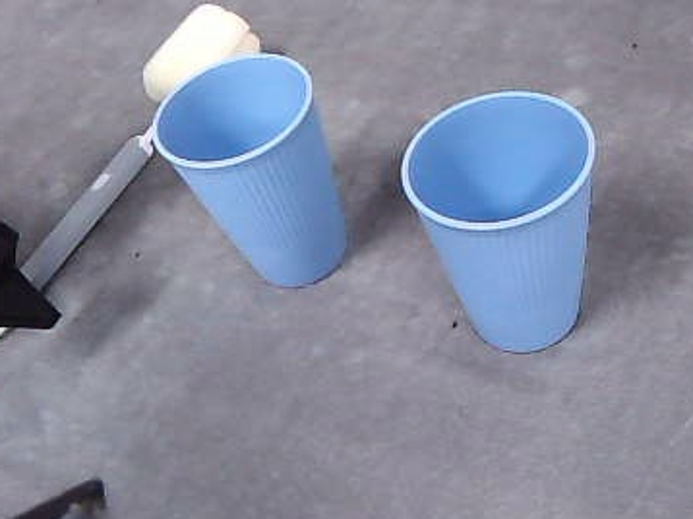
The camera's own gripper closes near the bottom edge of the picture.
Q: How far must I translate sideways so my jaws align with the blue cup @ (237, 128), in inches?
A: 3.8 left
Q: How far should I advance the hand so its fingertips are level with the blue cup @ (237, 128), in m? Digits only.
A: 0.355
